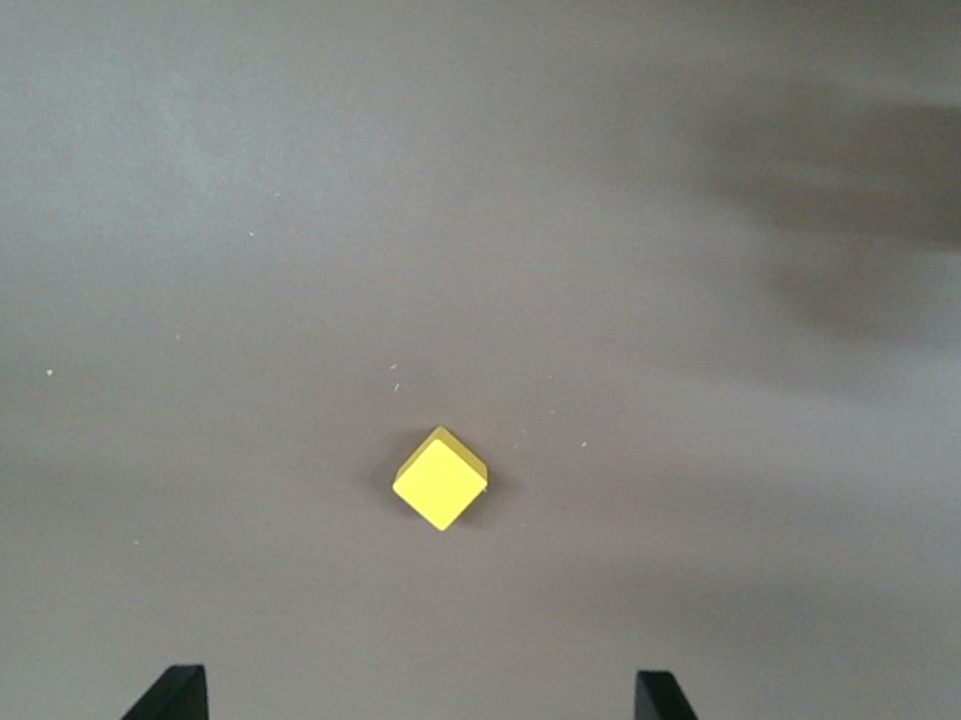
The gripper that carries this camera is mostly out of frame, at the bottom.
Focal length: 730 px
(1) Question for the scene: gripper goes 15cm ahead in its facing direction — is the block at (441, 478) still beyond it?
Solution: yep
(2) am I lined up on the block at (441, 478) to within 5cm
Solution: yep
